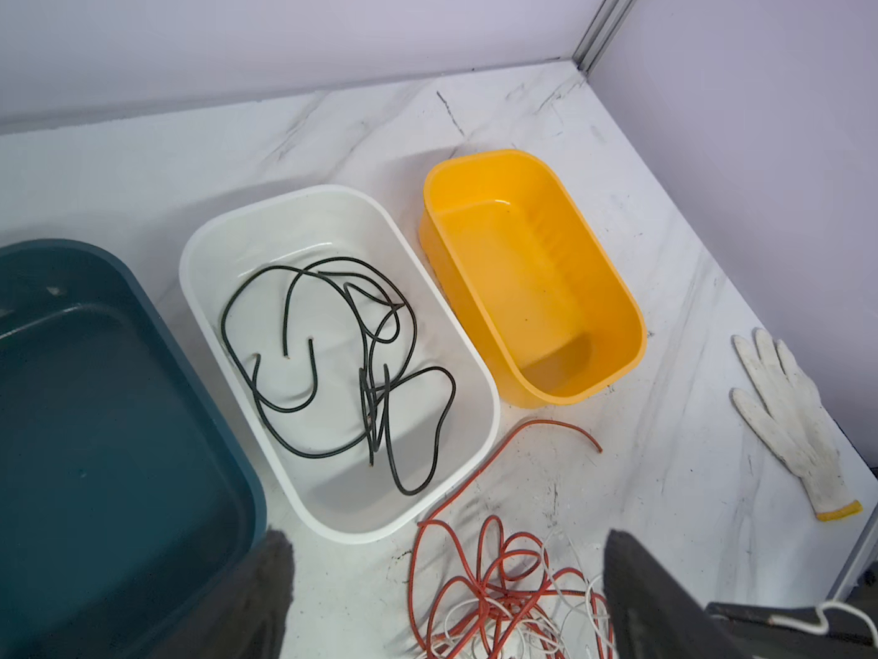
Q: Determine whether a 360 mm forward translation of the gripper leaves the fingertips short of the point level with the white bin seen at <347, 499>.
A: no
Q: To head to the white bin seen at <347, 499>, should the yellow bin seen at <541, 302> move down or up in the image?
A: down
Q: Moving the yellow bin seen at <541, 302> horizontally to reach the white bin seen at <347, 499>: right or left?
A: left
